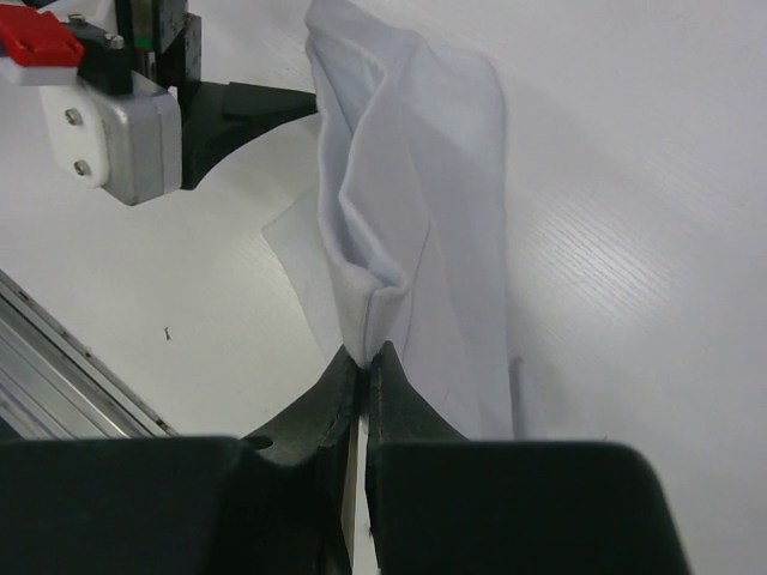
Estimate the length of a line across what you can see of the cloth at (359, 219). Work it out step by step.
Physical span ≈ 17.8 cm
Edge pixels: (275, 221), (504, 217)
Span in pixels = √((504 - 275)² + (221 - 217)²) = 229 px
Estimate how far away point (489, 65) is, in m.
0.328
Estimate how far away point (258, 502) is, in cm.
3.9
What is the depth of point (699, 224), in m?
0.306
